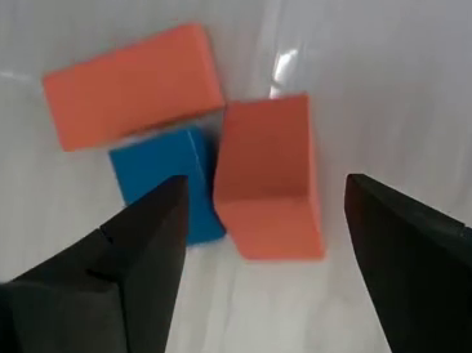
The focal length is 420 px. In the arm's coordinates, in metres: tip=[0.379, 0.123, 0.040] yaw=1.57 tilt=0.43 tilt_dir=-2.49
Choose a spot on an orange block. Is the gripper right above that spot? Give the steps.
Orange block: pixel (268, 193)
Where the gripper would land: (282, 196)
Error right in the image ≈ -0.004 m
Error up in the image ≈ 0.000 m
Image right, in the arm's axes = (cos(yaw), sin(yaw)) = (cos(1.57), sin(1.57)) = (0.001, 1.000)
Image up, in the arm's axes = (-sin(yaw), cos(yaw)) = (-1.000, 0.001)
Move = error right · image right + error up · image up = -0.004 · (0.001, 1.000) + 0.000 · (-1.000, 0.001) = (0.000, -0.004) m
New position = tip + move = (0.379, 0.123) + (0.000, -0.004) = (0.379, 0.119) m
Distance to move = √(0.000² + (-0.004)²) = 0.004 m
Lined up (within 0.02 m)? 0.004 < 0.02, so yes
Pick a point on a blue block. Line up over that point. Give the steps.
Blue block: pixel (160, 160)
Where the gripper would land: (282, 196)
Error right in the image ≈ -0.039 m
Error up in the image ≈ 0.008 m
Image right, in the arm's axes = (cos(yaw), sin(yaw)) = (cos(1.57), sin(1.57)) = (0.001, 1.000)
Image up, in the arm's axes = (-sin(yaw), cos(yaw)) = (-1.000, 0.001)
Move = error right · image right + error up · image up = -0.039 · (0.001, 1.000) + 0.008 · (-1.000, 0.001) = (-0.008, -0.039) m
New position = tip + move = (0.379, 0.123) + (-0.008, -0.039) = (0.371, 0.084) m
Distance to move = √((-0.008)² + (-0.039)²) = 0.040 m
Lined up before the move (within 0.02 m)? 0.040 ≥ 0.02, so no
